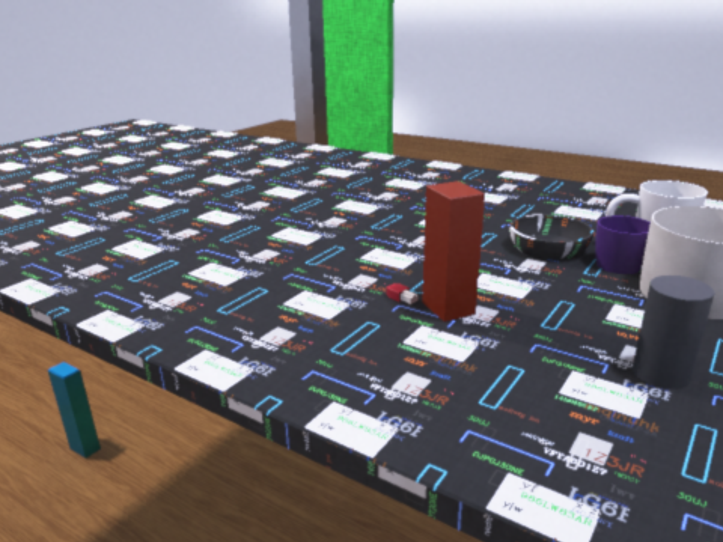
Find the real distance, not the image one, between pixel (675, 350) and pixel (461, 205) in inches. 8.7 inches
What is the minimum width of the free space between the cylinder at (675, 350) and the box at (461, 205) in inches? 6.2 inches
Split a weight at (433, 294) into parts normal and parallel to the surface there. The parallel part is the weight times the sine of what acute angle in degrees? 90 deg
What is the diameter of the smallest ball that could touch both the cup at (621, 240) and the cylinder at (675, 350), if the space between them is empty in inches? 7.2 inches
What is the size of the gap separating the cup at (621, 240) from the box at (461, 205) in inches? 7.7 inches
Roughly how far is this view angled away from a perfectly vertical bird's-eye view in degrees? 66 deg
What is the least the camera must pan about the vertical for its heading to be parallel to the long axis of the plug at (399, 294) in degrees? 41 deg
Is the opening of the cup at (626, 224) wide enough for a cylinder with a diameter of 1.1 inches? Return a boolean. true
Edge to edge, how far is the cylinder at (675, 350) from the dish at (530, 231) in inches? 8.6 inches
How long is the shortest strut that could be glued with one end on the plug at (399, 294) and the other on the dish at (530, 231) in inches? 7.3 inches
